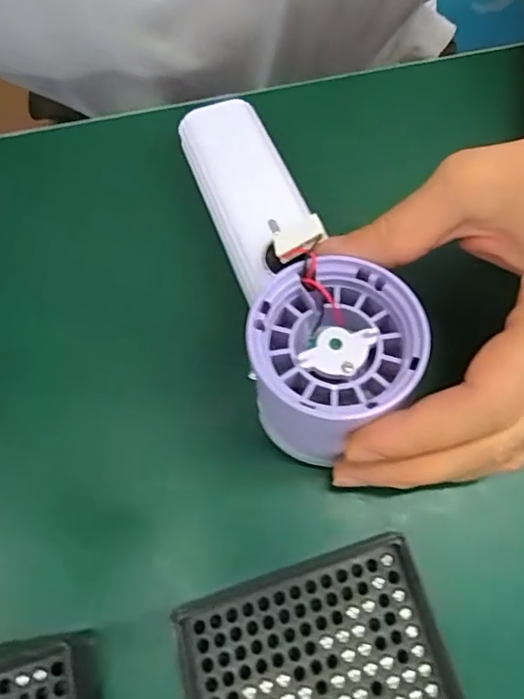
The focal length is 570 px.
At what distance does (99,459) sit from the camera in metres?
0.372

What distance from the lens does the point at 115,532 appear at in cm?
36.5

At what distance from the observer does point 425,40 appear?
0.465 m

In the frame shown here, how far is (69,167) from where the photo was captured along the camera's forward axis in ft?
1.167

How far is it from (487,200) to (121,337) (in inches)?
10.38

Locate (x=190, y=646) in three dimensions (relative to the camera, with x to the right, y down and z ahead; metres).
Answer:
(-0.025, 0.103, 0.216)

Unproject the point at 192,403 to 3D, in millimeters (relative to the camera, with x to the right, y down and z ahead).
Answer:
(-46, 35, 393)

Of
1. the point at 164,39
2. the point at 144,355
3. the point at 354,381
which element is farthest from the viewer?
the point at 144,355

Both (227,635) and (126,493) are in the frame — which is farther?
(126,493)

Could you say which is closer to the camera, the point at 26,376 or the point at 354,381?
the point at 354,381

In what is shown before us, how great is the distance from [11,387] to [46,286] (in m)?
0.064

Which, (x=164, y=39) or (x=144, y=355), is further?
(x=144, y=355)

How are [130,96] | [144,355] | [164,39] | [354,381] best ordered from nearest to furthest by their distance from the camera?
[354,381] → [164,39] → [130,96] → [144,355]

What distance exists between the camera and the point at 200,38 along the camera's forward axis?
299mm

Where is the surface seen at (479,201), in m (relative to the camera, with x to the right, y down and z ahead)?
(0.075, -0.050, 0.187)

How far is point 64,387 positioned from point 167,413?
66 millimetres

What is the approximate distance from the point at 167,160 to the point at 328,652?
294mm

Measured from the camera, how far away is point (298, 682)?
210 mm

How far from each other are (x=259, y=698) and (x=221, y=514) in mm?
171

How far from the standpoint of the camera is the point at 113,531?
0.365 metres

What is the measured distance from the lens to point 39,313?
0.362m

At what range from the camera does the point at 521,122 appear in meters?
0.303

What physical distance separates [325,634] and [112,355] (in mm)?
228
